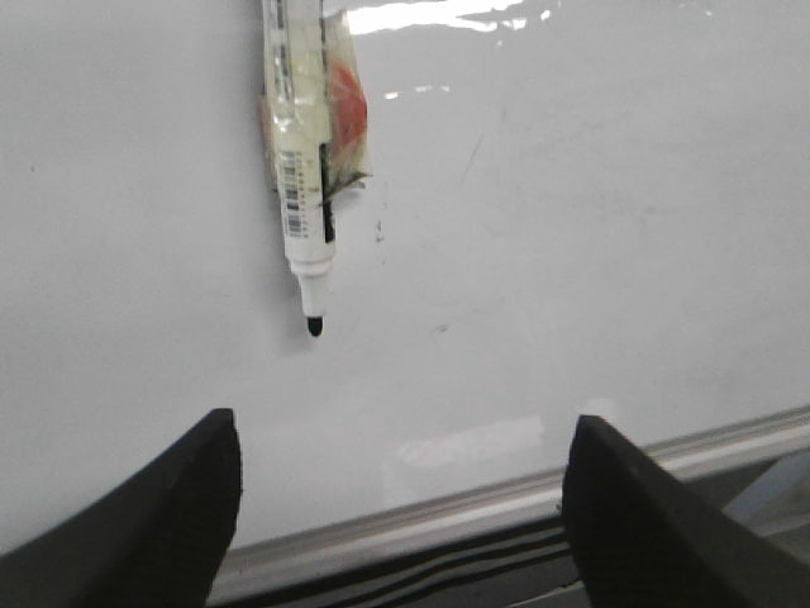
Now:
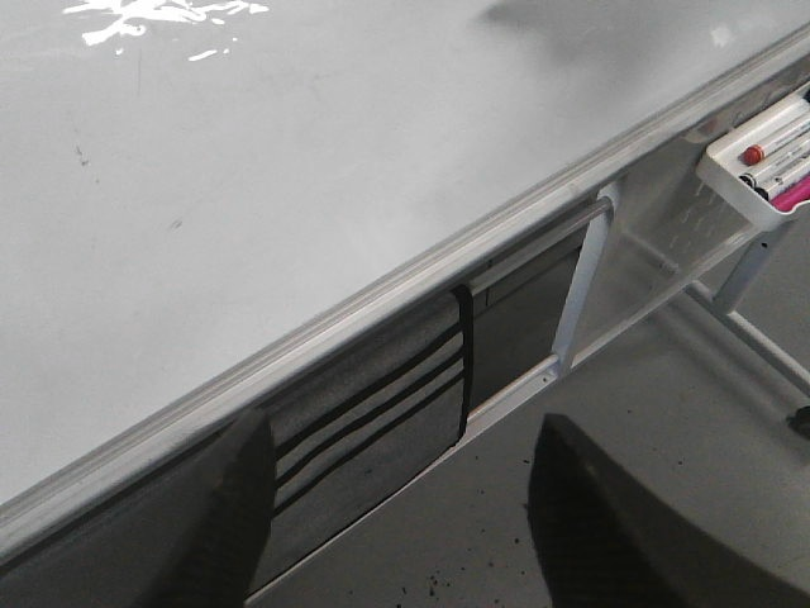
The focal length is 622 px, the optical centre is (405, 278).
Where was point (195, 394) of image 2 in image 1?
[384, 511]
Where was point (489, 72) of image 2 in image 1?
out of view
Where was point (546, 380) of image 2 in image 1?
hidden
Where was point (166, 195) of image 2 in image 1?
[443, 294]
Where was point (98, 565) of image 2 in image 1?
on the gripper
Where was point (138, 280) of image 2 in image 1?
[379, 375]
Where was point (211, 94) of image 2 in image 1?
[533, 200]
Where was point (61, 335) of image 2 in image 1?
[284, 409]
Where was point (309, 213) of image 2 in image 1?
[580, 354]
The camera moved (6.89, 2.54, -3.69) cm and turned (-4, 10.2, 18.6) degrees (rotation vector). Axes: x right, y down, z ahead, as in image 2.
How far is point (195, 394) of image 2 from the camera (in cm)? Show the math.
Match in image 1: (384, 511)
Lens distortion: small
Without the rotation = (384, 511) rotated by (4, -10.2, -18.6) degrees = (344, 478)
Parallax in x = 344 - 195 = 149 px
Pixels from centre = 344 - 405 = -61 px
Depth = (focal length × move right - pixels from centre × move ahead) / parallax = (622 × 6.89 - (-61) × (-3.69)) / 149 = (4285.58 - 225.09) / 149 = 4060.49 / 149 = 27.3 cm
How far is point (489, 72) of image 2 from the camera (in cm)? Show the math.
Match in image 1: out of view, so can't triangulate
Estimated depth ≈ 29.8 cm
